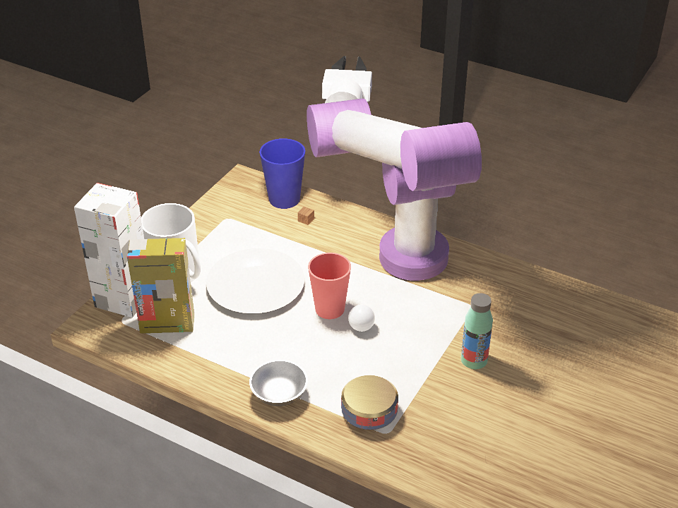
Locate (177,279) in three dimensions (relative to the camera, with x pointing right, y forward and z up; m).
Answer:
(-0.251, 1.633, -0.040)

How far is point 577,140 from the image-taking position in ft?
11.300

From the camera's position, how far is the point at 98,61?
3.587 meters

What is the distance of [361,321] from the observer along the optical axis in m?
1.681

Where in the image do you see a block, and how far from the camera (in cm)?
(306,215), 190.8 cm

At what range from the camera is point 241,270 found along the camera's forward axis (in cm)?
181.8

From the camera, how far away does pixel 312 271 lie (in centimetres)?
170.9

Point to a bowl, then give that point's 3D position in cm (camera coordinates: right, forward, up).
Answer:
(278, 382), at (-9.3, 161.7, -19.9)

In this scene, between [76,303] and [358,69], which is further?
[76,303]

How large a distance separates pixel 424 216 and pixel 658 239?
5.024 feet

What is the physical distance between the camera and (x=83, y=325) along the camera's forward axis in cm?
172.0

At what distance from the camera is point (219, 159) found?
3362mm

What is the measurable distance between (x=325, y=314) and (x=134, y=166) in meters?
1.768

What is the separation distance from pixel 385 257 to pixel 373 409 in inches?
13.71

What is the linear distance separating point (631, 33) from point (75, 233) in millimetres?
1898

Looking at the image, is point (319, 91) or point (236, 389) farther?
point (319, 91)

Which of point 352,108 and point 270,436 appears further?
point 352,108

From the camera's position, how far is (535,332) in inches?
67.21

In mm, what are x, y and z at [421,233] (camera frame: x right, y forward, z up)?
(138, 1765, 34)
